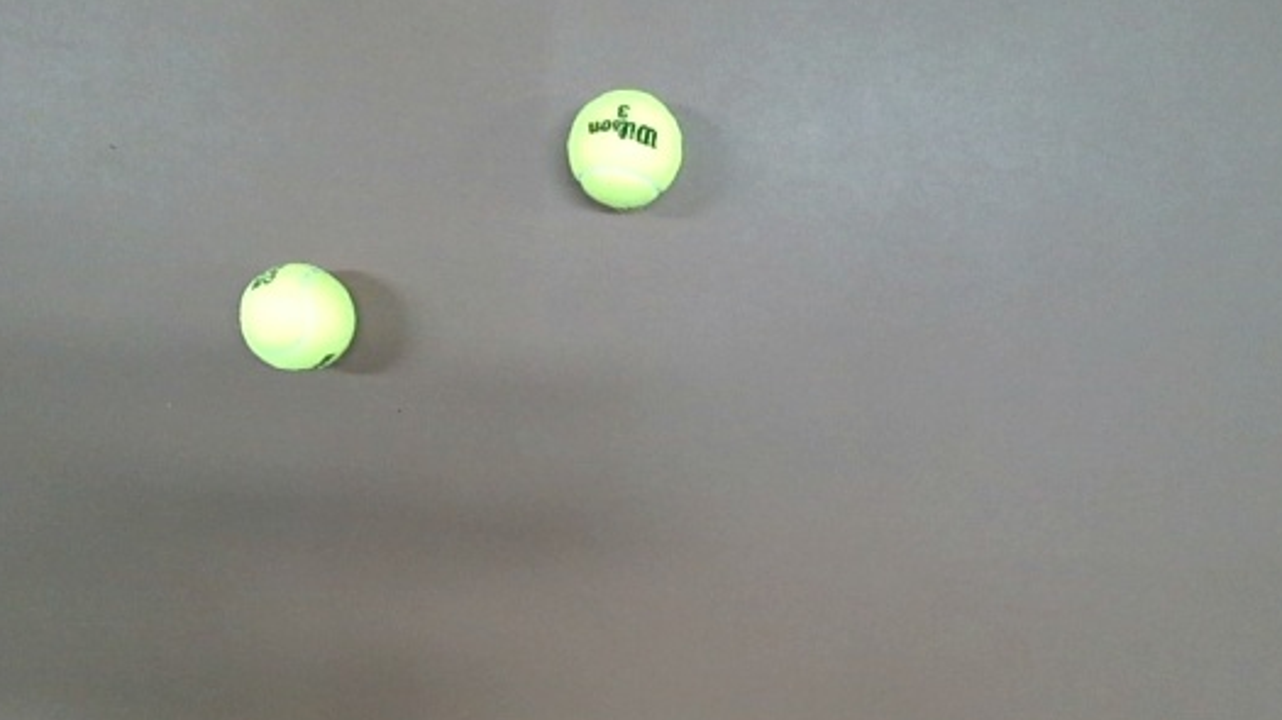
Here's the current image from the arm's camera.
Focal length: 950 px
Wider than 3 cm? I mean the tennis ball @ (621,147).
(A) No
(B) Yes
(B)
